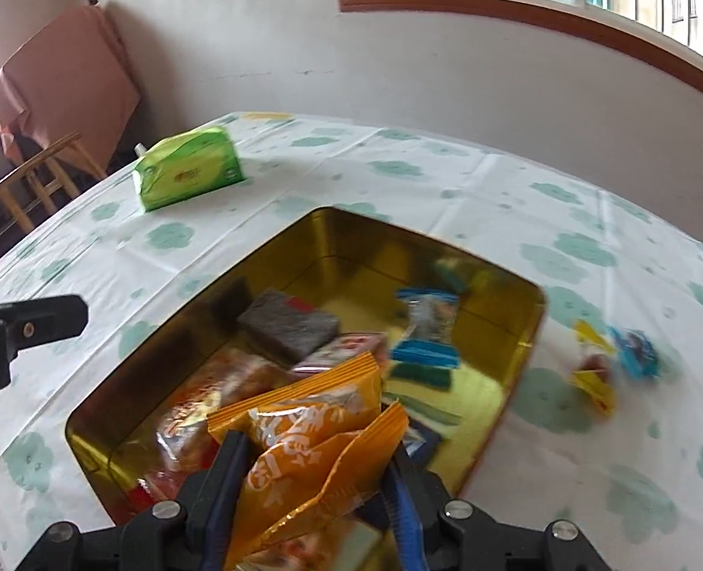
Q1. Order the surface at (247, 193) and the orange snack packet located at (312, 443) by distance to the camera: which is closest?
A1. The orange snack packet located at (312, 443).

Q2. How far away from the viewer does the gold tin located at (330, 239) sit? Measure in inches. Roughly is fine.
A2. 11 inches.

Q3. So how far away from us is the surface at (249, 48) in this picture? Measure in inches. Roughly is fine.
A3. 51 inches.

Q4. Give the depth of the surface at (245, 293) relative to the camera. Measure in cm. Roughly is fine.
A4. 24 centimetres.

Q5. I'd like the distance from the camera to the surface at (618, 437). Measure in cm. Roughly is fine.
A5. 17 centimetres.

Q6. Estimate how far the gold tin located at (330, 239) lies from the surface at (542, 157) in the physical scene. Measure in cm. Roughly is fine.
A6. 100 centimetres.

